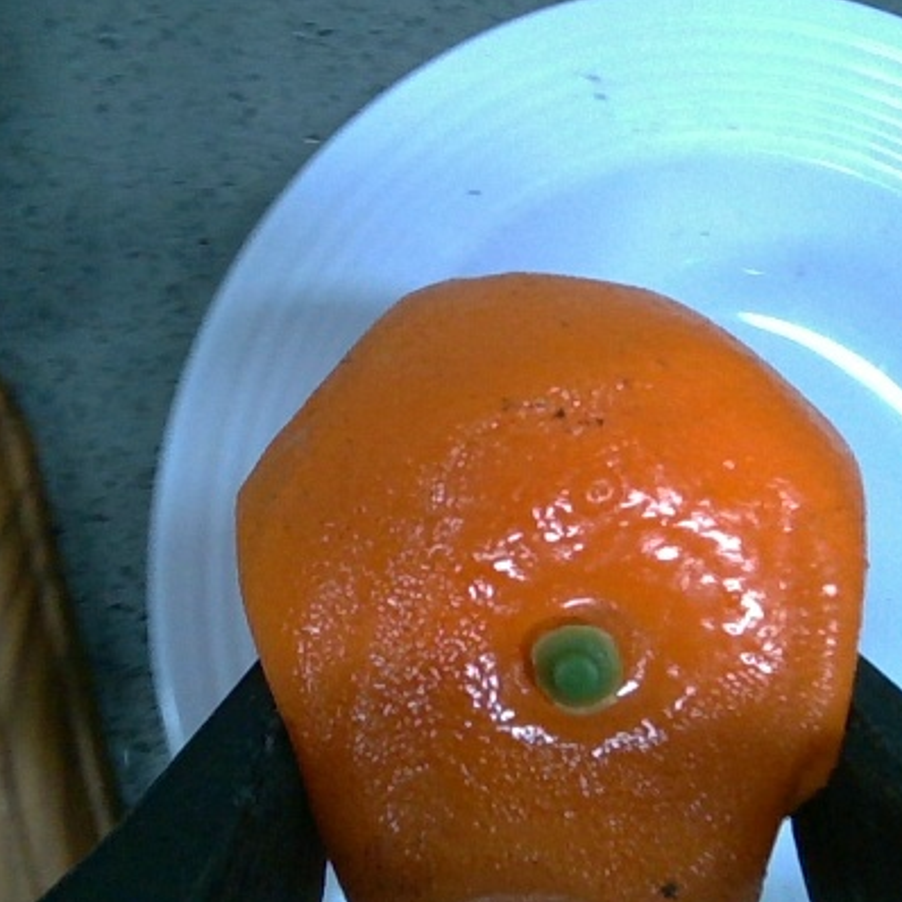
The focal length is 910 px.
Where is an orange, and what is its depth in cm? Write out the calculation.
Location: (565, 599)
Opposite edges: (247, 613), (863, 602)
Apparent size = sqrt((863 - 247)^2 + (613 - 602)^2) = 616 px
Actual size: about 5.4 cm
Depth = focal length * actual size / apparent size = 910 * 5.4 / 616 = 8.0 cm
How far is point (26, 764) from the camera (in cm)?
16.2
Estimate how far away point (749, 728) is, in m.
0.077
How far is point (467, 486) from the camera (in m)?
0.075
